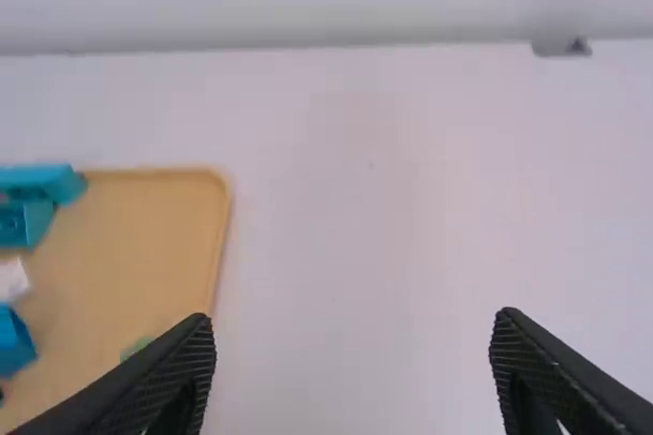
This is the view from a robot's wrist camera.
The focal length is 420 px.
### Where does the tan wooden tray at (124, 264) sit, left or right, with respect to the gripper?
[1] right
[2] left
2

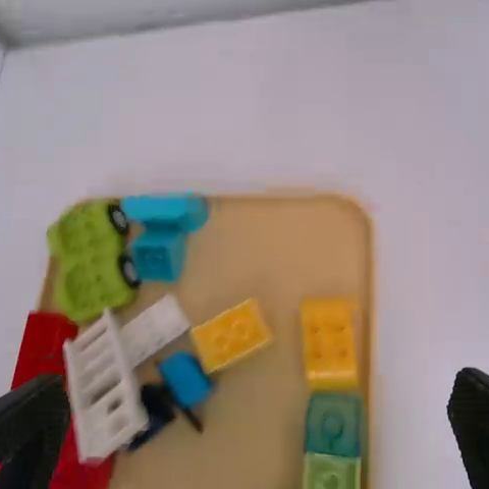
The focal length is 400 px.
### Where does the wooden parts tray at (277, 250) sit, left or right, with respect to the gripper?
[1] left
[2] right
2

